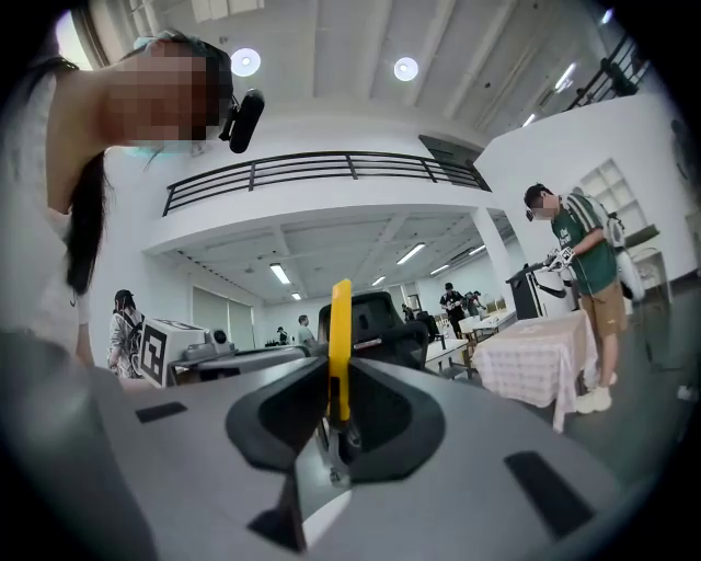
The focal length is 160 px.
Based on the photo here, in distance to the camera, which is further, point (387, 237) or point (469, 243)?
point (469, 243)

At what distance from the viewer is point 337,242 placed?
10.375 feet

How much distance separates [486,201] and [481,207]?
1.157 ft

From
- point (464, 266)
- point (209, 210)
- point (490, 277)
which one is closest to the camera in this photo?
point (209, 210)

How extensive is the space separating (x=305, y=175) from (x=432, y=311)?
565.7 centimetres

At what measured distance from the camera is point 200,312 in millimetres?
2951

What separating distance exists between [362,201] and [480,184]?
311.2cm

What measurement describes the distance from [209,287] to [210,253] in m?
1.092

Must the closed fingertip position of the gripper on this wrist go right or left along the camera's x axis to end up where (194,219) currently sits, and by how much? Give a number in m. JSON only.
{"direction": "left", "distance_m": 1.850}

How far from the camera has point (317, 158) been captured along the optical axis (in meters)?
2.318

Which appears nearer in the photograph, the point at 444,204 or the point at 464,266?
the point at 444,204

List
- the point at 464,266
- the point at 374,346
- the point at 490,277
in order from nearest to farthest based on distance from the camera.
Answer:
the point at 374,346 < the point at 490,277 < the point at 464,266

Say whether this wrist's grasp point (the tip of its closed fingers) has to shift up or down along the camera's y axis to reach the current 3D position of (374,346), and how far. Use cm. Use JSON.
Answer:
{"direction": "down", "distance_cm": 17.0}

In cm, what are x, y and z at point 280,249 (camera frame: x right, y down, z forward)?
(-104.2, -52.3, 267.2)

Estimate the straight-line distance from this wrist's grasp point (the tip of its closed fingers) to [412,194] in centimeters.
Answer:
250.0

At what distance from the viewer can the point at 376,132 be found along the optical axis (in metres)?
2.822

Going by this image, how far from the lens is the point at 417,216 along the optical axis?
109.07 inches

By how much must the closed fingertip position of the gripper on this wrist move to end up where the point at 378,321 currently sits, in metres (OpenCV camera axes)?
(0.133, 0.094, 0.464)

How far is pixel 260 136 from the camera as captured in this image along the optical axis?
237.6 centimetres

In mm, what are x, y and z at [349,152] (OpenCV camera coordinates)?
(119, -2118, 2354)

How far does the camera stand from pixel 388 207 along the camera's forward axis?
78.88 inches

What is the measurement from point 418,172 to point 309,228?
220.8 centimetres

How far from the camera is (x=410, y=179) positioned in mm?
2475

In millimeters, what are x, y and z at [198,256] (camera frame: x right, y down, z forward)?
(-2611, -424, 2435)

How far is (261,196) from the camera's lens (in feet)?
5.780

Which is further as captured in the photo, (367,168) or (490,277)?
(490,277)

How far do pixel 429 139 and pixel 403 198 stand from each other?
371.8 cm
